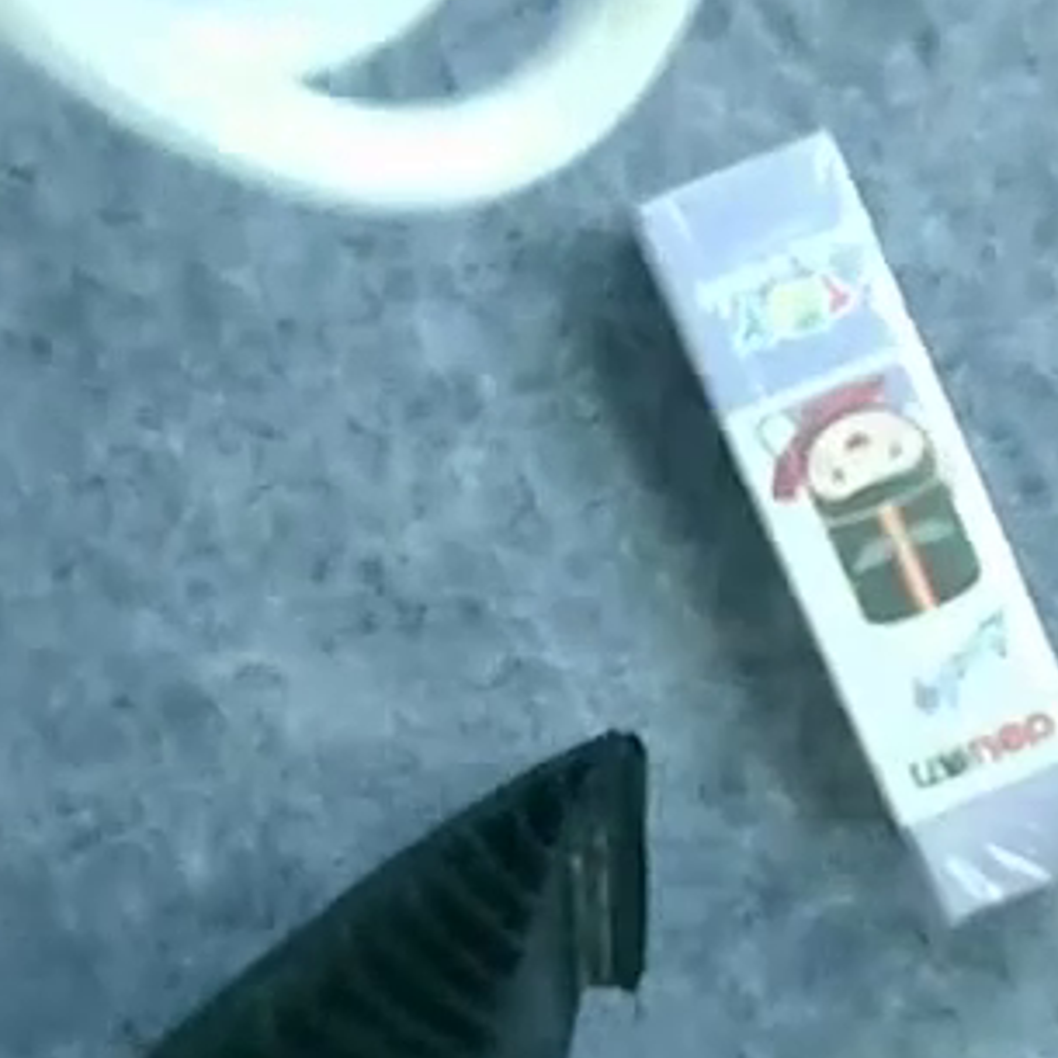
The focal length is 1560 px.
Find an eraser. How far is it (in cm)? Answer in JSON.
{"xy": [768, 261], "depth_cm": 11.8}
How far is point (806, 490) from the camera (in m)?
0.118
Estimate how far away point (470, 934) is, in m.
0.101
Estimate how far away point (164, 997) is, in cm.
13.6
